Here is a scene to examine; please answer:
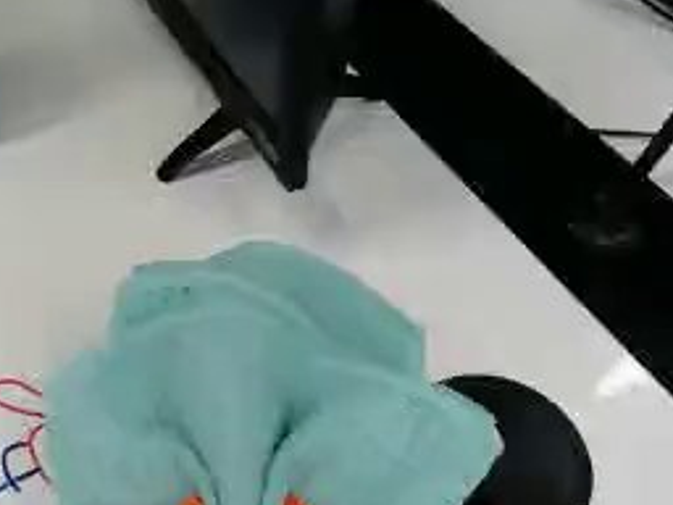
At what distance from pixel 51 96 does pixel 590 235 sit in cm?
34.5

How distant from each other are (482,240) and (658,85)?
172 millimetres

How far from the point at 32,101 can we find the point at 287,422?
344mm

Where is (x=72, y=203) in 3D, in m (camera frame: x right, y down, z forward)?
(-0.155, -0.030, 0.369)

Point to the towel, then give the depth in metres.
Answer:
(253, 380), 0.175 metres

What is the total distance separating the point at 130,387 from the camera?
0.181 meters

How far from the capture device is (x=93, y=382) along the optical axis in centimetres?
18.4

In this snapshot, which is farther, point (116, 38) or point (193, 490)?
point (116, 38)

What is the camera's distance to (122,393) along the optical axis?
0.595ft

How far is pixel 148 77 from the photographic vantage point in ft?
1.465

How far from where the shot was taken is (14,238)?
0.349 meters

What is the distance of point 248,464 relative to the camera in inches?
6.24

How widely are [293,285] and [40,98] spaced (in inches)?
11.92

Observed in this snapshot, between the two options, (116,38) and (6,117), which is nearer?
(6,117)

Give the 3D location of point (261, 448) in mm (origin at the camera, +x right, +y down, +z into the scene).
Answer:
(-19, 52, 163)

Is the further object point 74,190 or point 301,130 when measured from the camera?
point 74,190

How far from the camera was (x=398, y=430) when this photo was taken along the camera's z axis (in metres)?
0.183

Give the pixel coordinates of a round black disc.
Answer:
(519, 466)

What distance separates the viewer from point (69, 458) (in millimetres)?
177
